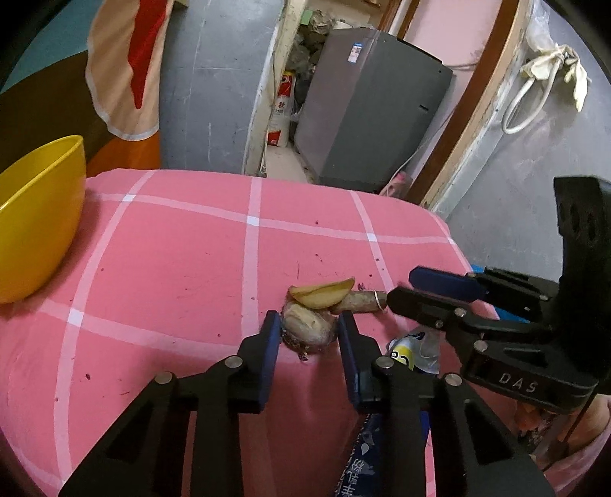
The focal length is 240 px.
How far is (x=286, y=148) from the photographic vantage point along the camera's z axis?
140.0 centimetres

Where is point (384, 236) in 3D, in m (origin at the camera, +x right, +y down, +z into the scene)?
(0.073, -0.020, 0.213)

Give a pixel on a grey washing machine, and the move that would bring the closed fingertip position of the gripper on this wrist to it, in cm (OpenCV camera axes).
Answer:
[367, 111], offset (26.0, -66.7, 71.4)

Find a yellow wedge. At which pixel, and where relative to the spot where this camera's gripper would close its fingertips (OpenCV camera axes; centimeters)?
(321, 294), offset (0.8, -1.4, 0.0)

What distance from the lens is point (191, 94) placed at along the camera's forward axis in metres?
0.382

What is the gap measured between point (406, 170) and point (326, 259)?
3.768 ft

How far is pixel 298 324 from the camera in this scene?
0.118 meters

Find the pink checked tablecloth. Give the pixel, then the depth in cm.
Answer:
[172, 248], 13.4 cm

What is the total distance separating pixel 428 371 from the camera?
11.9 centimetres

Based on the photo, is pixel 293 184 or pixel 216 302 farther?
pixel 293 184

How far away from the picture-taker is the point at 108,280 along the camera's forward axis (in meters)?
0.101

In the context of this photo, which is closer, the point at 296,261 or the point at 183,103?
the point at 296,261

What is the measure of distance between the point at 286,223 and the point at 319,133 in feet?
3.454

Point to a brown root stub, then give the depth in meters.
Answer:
(359,300), 0.146 meters

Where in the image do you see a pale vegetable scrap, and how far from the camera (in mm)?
(309,329), 117 mm

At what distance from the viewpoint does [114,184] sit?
147mm

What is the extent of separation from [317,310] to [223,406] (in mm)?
82

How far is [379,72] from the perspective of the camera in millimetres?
699

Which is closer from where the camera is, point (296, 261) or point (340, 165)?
point (296, 261)

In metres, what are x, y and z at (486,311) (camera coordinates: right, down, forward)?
(0.169, 0.050, 0.169)

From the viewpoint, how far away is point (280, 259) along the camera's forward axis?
16.2cm

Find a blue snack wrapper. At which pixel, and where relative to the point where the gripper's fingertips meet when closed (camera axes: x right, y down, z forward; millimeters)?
(411,348), offset (65, 21, -3)

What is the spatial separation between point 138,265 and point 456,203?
1.065 meters
